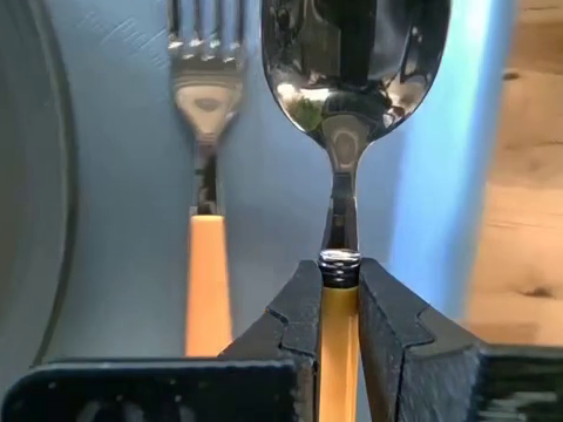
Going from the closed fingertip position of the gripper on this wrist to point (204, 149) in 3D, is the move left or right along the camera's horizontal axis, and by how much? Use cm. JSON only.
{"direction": "left", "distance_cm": 4.1}

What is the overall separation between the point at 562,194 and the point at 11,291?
0.669 feet

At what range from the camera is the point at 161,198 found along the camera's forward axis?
0.132m

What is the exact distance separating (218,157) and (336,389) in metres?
0.081

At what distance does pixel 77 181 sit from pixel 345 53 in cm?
9.5

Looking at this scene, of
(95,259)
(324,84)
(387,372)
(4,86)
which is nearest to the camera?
(387,372)

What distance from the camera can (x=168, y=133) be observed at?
0.422ft

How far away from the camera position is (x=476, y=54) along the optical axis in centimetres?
11.4

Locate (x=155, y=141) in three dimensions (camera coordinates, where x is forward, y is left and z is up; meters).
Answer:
(0.129, 0.042, 0.023)

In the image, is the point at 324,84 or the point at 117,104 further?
the point at 117,104

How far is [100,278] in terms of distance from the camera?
0.440 ft

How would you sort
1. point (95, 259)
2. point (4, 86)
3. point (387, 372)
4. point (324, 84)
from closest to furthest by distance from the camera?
1. point (387, 372)
2. point (324, 84)
3. point (4, 86)
4. point (95, 259)

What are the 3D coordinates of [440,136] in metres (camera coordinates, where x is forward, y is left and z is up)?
(0.125, -0.053, 0.025)

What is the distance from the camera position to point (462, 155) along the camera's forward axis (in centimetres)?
11.9

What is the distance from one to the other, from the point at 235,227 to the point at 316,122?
56 mm

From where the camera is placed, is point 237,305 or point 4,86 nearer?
point 4,86

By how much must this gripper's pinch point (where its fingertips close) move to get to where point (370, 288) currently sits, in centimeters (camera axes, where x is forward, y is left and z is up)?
(-2.5, -0.4, 0.2)

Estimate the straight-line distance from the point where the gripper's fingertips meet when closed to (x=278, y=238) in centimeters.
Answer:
3.5

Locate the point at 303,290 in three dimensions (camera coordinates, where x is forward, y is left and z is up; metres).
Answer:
(0.084, -0.005, -0.017)

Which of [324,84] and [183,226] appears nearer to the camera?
[324,84]

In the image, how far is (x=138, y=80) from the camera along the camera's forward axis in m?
0.125

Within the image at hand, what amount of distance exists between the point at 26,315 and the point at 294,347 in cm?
11.3

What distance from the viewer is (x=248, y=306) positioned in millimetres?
141

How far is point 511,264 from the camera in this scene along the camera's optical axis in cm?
15.1

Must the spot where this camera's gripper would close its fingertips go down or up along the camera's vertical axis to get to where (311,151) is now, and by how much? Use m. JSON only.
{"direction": "up", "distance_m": 0.040}

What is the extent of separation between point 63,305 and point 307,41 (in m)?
0.118

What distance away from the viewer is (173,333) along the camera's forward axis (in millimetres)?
140
